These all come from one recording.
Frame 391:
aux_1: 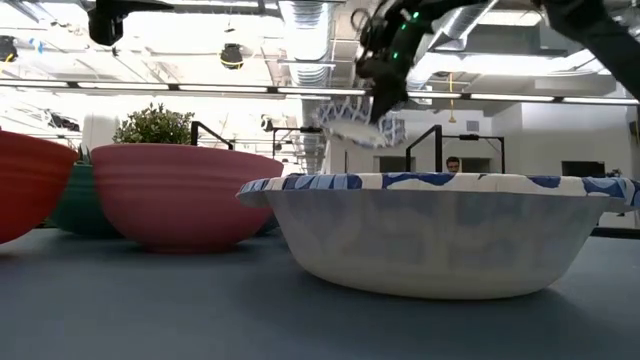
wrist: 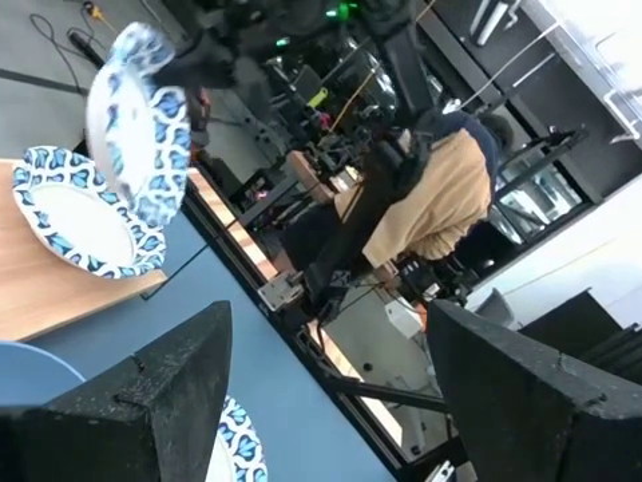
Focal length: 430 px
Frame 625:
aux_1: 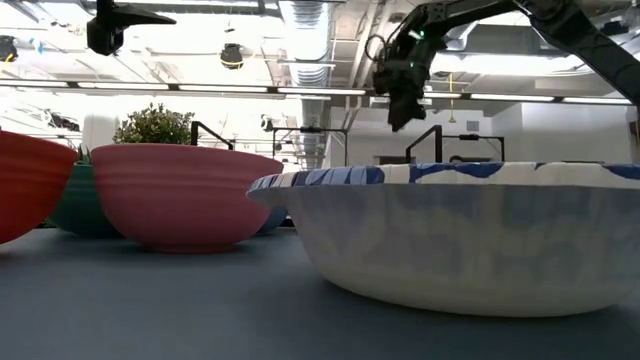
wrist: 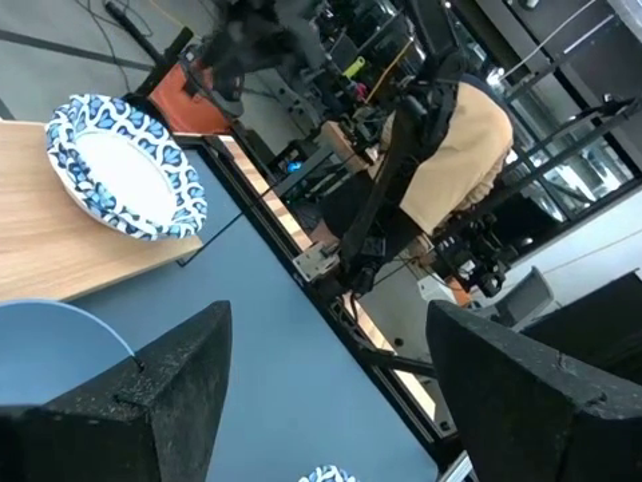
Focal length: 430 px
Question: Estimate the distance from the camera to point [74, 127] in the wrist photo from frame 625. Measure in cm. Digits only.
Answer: 43

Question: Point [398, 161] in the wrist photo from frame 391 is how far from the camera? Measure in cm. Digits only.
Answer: 63

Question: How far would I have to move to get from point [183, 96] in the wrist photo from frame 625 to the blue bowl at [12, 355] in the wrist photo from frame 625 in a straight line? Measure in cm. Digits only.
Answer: 195

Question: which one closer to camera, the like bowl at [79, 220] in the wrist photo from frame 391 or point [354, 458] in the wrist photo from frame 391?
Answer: like bowl at [79, 220] in the wrist photo from frame 391

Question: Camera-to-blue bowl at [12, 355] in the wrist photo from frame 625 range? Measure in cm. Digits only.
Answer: 30

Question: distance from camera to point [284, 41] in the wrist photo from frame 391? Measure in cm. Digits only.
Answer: 42

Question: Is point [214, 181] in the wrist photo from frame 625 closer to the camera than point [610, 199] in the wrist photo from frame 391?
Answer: Yes

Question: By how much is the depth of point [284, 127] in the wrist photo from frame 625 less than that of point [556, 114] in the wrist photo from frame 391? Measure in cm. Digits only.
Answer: 56

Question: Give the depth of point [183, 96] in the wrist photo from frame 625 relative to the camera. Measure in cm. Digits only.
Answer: 204

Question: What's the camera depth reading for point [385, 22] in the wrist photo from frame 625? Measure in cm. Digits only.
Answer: 379

